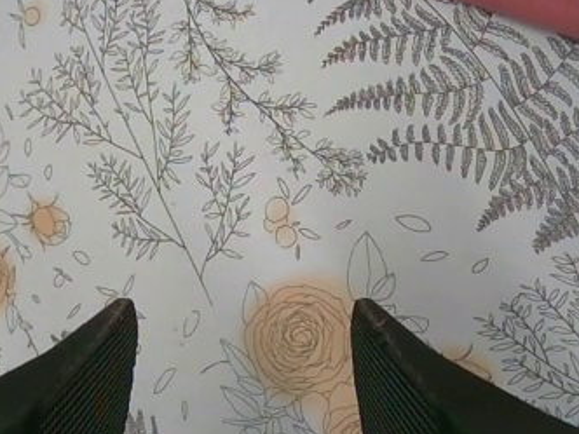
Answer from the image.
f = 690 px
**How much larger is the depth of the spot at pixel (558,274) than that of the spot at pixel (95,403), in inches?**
The spot at pixel (558,274) is 4.8 inches farther back.

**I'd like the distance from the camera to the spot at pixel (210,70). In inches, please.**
That's 10.4 inches.

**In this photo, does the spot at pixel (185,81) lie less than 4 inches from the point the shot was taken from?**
no

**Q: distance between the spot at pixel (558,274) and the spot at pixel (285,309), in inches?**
Just about 3.7 inches.

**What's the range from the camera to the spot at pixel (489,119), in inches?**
It's 9.3 inches away.

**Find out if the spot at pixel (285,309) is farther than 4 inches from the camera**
yes

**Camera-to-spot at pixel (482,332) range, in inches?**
Looks like 9.1 inches.

